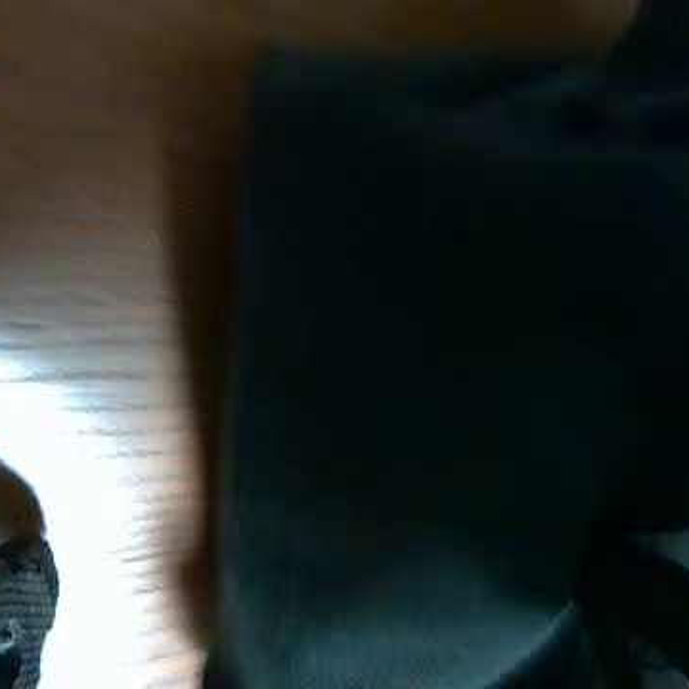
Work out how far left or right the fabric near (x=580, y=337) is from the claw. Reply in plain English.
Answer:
My estimate is 1.8 in to the right.
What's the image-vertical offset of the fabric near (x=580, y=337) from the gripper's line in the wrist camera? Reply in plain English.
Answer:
Estimate: 1.1 in up.
